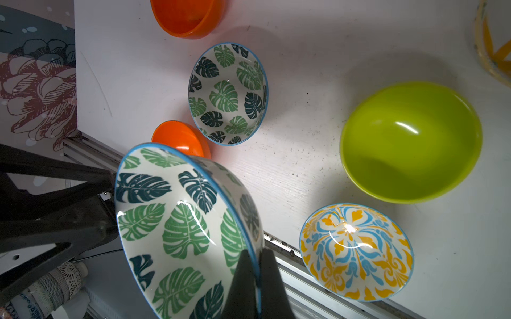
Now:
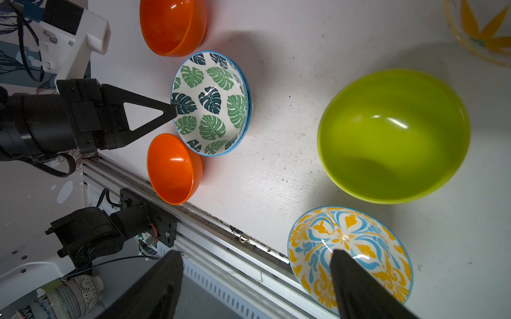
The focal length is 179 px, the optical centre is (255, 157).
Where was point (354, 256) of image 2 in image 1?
[356, 246]
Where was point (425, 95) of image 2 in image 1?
[444, 107]
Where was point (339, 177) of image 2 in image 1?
[357, 177]
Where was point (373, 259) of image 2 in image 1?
[374, 249]
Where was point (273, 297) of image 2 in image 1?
hidden
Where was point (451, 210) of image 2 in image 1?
[445, 208]
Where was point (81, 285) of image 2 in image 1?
[63, 272]
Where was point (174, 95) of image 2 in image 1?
[190, 81]
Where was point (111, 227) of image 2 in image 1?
[108, 215]
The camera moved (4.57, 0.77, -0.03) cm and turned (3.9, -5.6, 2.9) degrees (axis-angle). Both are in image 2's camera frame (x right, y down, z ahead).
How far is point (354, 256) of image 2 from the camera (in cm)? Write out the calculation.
Same point in image 1: (356, 246)
Lens distortion: small, but non-square pixels can throw off triangulation
Depth ≈ 23.7 cm
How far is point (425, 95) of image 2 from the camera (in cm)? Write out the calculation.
Same point in image 1: (444, 107)
Lens distortion: small
Corrected for the turn = (444, 107) rotated by (-3.9, 5.6, -2.9) degrees = (478, 104)
Parallax in x = 478 - 425 = 53 px
Pixels from centre = 478 - 255 = 223 px
Depth = (focal length × move right - pixels from centre × move ahead) / parallax = (179 × 4.57 - 223 × (-0.03)) / 53 = (818.03 - (-6.69)) / 53 = 824.72 / 53 = 15.6 cm
